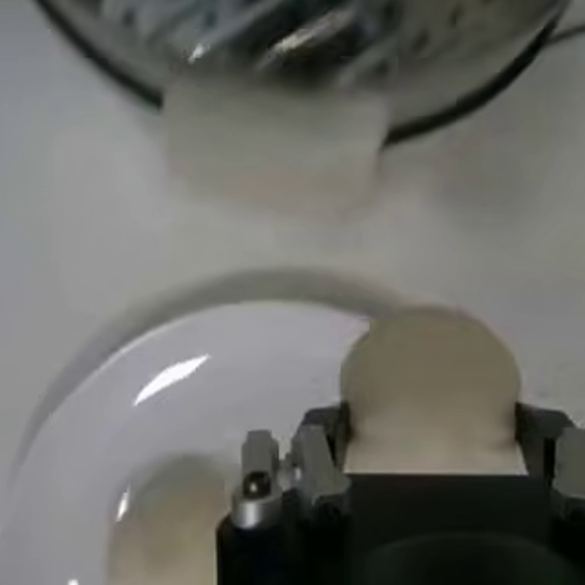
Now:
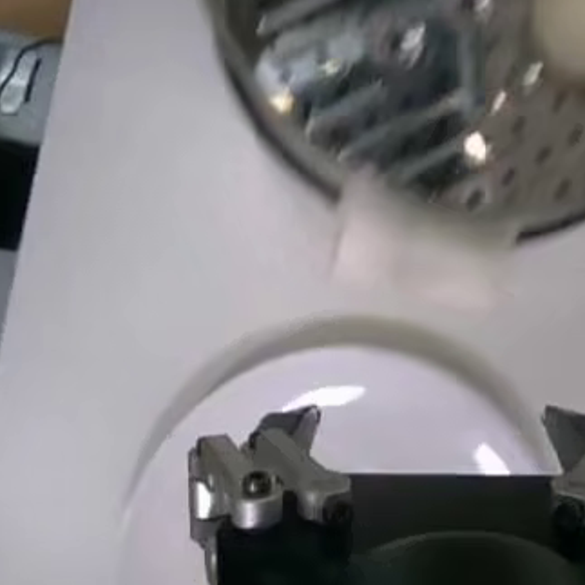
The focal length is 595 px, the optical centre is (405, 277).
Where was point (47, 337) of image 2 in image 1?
out of view
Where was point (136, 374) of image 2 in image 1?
out of view
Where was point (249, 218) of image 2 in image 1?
[109, 174]
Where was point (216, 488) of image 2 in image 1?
on the gripper
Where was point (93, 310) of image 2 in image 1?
out of view
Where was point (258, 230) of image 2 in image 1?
[122, 187]
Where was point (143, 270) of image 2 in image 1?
out of view
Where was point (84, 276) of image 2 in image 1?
out of view
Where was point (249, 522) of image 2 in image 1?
on the gripper
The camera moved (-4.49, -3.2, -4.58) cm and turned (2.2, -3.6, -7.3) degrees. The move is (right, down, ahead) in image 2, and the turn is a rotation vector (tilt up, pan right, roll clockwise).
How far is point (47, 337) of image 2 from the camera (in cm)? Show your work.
Match in image 1: out of view, so can't triangulate
Depth by eye: about 43.9 cm
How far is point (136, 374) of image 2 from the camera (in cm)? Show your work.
Match in image 1: out of view, so can't triangulate
Depth by eye: about 44.2 cm
